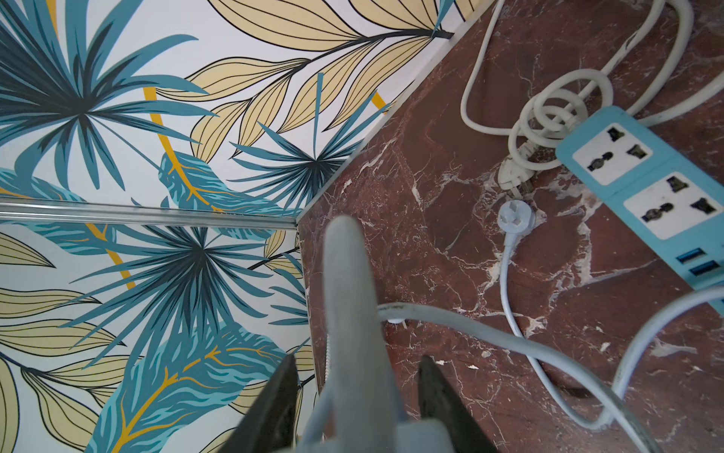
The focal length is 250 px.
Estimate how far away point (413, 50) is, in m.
0.421
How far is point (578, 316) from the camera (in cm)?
25.3
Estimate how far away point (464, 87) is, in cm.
36.7
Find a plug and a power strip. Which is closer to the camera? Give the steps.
Plug: at (516, 218), depth ≈ 28.7 cm
Power strip: at (637, 194), depth ≈ 19.2 cm
Compare the depths: 19.2 < 28.7
Closer to the camera: power strip
